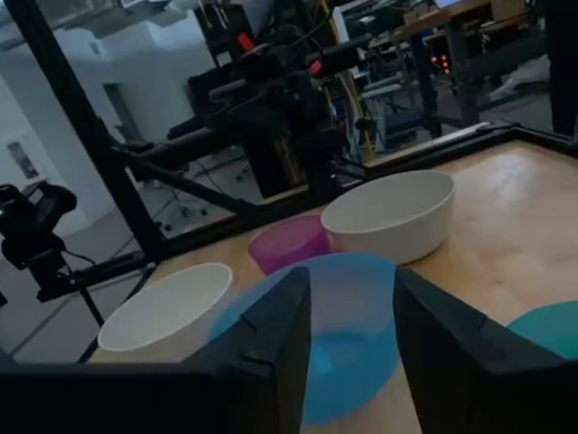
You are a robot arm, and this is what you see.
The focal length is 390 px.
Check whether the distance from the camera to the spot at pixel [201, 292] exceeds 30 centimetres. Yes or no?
yes

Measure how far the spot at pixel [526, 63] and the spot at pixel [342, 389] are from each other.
257 centimetres

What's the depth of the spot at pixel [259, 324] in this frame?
7 centimetres

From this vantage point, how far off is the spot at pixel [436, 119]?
248 centimetres

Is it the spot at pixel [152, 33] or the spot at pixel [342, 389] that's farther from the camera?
the spot at pixel [152, 33]

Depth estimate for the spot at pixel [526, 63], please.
220 centimetres

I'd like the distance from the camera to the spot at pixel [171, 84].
424 centimetres

